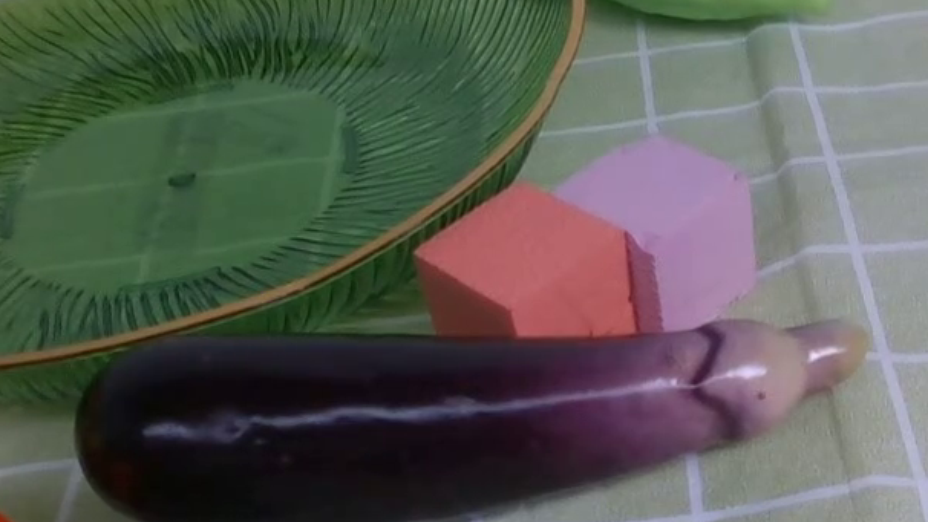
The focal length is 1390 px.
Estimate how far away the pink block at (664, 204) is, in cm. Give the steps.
Actual size ≈ 4.7 cm
Edge pixels: (618, 149), (740, 296)
Size in the image = sqrt((740 - 618)^2 + (296 - 149)^2) = 191 px
Depth = focal length * actual size / size in the image = 1390 * 4.7 / 191 = 34.2 cm
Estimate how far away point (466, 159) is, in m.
0.397
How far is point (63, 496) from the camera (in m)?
0.326
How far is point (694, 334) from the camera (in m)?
0.291
